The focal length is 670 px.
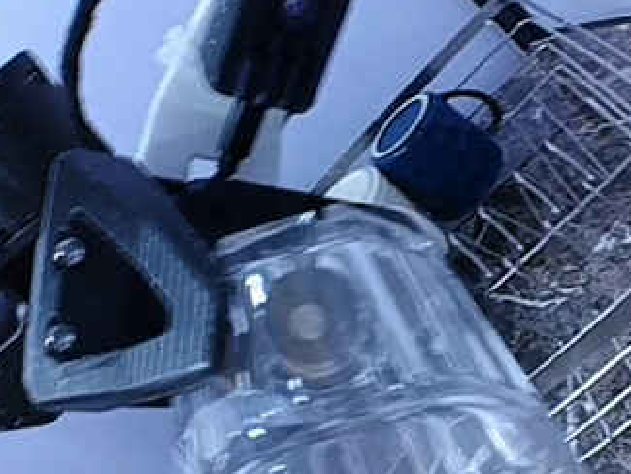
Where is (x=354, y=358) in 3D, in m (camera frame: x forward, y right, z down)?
(0.106, 0.006, 0.019)

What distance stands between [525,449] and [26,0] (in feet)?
2.160

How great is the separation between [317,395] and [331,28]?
0.128 m

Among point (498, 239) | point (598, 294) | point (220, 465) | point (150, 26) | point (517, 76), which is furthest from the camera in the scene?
point (517, 76)

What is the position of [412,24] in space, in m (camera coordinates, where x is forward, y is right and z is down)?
(0.730, 0.107, -0.244)

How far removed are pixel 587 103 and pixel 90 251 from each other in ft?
1.672

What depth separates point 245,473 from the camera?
9.7 cm

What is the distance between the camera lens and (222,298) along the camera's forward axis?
0.117 metres

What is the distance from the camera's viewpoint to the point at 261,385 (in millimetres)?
108

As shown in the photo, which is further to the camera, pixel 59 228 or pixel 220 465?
pixel 59 228

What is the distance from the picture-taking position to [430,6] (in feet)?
2.407

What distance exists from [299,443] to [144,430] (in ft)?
2.152

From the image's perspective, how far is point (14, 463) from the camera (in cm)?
65.6

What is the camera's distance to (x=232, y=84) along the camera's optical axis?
0.192 meters

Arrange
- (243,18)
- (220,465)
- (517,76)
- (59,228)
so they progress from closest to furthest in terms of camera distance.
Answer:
(220,465), (59,228), (243,18), (517,76)

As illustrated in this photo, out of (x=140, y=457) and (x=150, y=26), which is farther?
(x=140, y=457)

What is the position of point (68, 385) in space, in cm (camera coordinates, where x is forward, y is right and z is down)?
(14.3, -5.7, 3.3)

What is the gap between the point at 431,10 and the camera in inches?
28.94

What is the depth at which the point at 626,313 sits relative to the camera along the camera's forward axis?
0.805 feet

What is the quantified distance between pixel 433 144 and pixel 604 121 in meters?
0.147

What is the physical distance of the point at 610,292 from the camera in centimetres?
40.4

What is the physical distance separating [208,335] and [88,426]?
0.639 metres

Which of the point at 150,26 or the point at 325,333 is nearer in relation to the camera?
the point at 325,333
